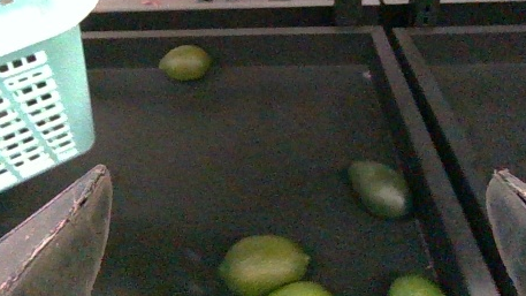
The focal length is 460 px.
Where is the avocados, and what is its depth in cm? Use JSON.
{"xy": [263, 265], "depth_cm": 49.4}
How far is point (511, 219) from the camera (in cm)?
9.2
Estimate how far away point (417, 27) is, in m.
0.897
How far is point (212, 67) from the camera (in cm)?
87.6
